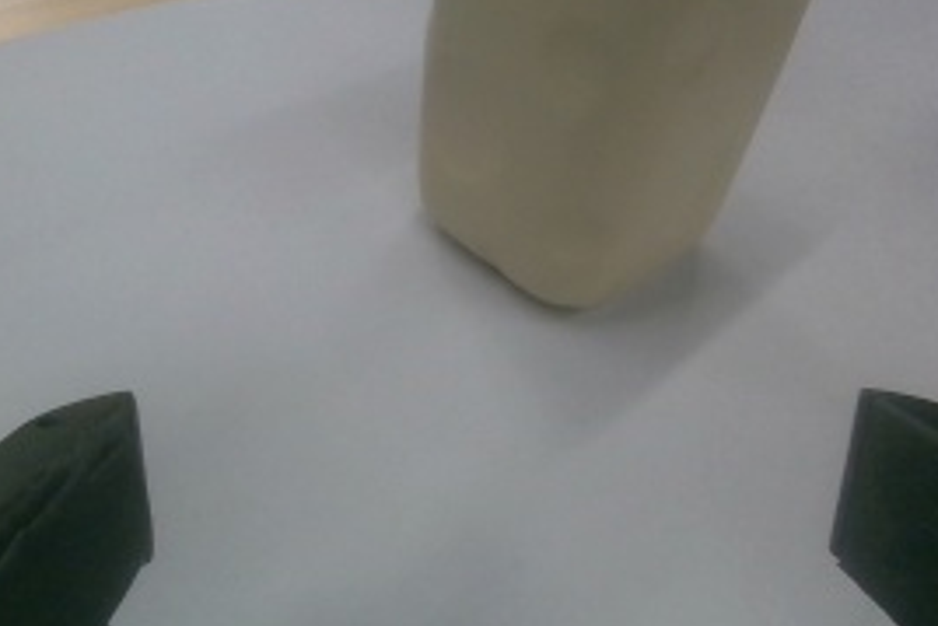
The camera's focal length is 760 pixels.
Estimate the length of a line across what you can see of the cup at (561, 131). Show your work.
True size: about 9.6 cm
Opposite edges: (421, 131), (754, 131)
Apparent size = 754 - 421 = 333 px
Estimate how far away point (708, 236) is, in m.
0.267
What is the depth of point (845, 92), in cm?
34.4
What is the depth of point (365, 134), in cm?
29.4
